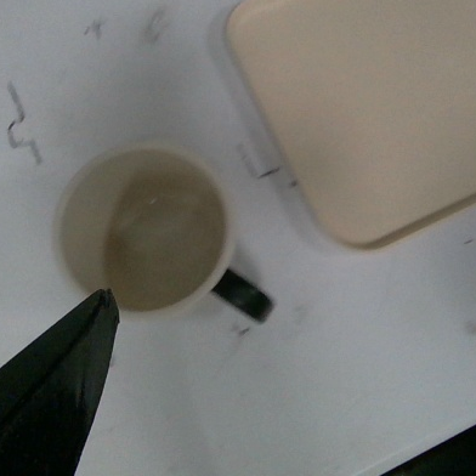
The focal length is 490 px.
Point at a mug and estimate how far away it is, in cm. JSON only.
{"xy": [145, 230], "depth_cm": 34.4}
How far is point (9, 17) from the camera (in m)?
0.401
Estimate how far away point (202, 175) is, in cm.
27.2
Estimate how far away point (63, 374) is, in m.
0.078
